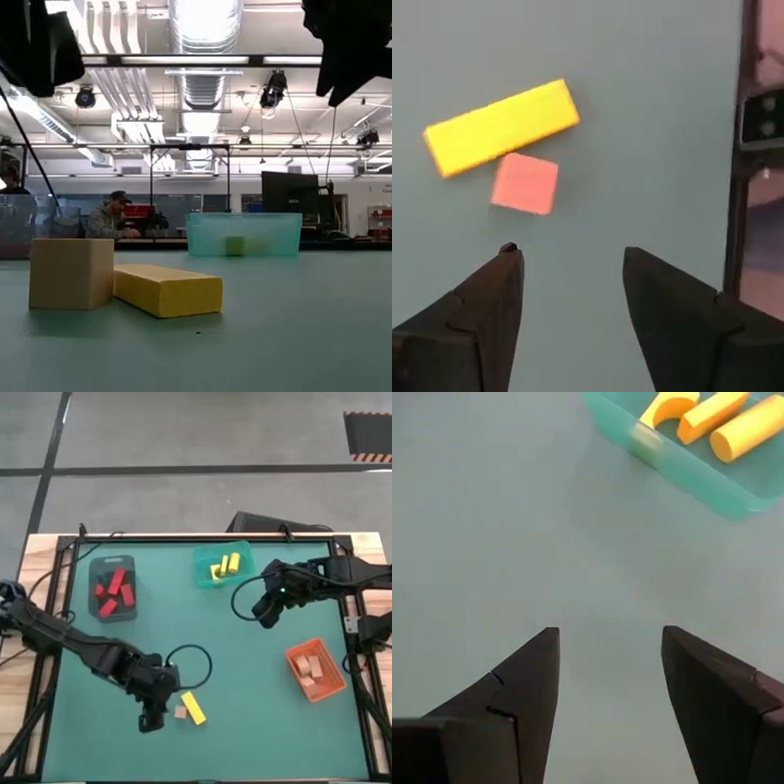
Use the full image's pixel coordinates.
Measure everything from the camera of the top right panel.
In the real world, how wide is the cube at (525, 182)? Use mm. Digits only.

35

